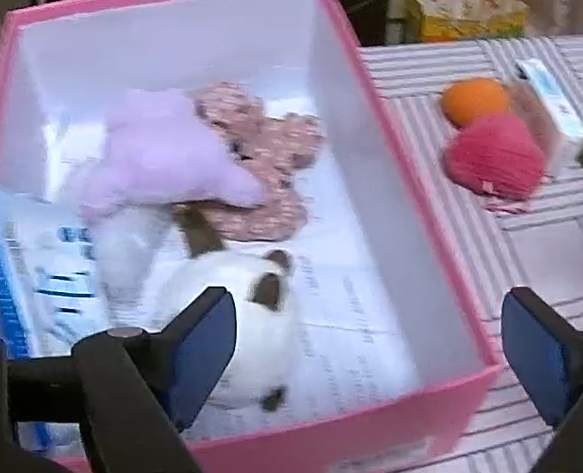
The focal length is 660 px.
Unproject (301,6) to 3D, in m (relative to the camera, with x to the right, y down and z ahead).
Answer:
(0.005, -0.149, 0.411)

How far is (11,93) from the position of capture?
356mm

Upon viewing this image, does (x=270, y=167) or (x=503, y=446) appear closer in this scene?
(x=503, y=446)

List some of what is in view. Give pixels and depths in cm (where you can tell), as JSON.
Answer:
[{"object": "tissue pack", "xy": [50, 260], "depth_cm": 30.5}, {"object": "purple toy", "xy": [170, 154], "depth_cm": 36.1}, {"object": "white toy", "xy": [249, 318]}, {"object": "pink box", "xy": [399, 437], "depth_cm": 26.1}]

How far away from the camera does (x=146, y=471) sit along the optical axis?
7.0 centimetres

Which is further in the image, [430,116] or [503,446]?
[430,116]

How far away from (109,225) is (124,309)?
0.162 feet

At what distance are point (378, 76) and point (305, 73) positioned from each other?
0.074 metres

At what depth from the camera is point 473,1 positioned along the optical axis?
127.8 cm

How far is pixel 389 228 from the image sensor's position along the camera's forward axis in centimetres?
34.3

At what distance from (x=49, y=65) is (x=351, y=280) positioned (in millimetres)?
239

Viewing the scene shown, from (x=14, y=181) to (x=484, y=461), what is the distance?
0.958 ft

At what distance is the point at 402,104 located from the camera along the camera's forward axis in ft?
1.562

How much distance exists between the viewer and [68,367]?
4.01 inches

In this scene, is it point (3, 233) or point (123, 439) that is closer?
point (123, 439)

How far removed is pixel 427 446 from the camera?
0.289 m

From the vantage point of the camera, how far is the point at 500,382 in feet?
1.127

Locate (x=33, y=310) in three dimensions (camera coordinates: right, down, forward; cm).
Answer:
(-11.6, 3.5, 27.9)
